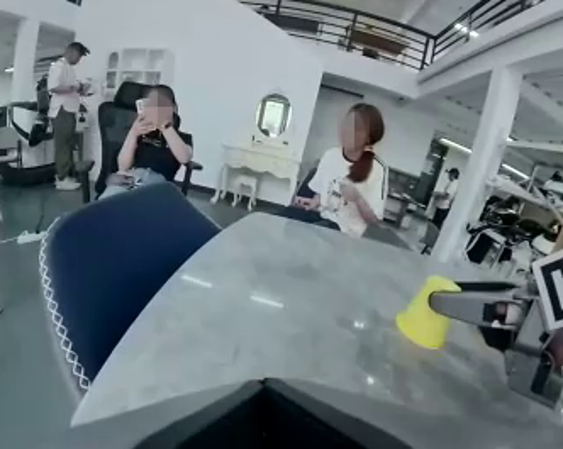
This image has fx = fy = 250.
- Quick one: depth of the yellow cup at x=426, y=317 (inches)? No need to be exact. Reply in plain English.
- That's 12 in.
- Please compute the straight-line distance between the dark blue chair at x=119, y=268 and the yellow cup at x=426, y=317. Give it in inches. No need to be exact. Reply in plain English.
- Straight line: 15 in.
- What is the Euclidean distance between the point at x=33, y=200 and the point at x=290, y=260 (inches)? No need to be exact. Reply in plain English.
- About 127 in apart.
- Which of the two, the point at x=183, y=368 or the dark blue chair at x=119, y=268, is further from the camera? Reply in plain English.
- The dark blue chair at x=119, y=268.
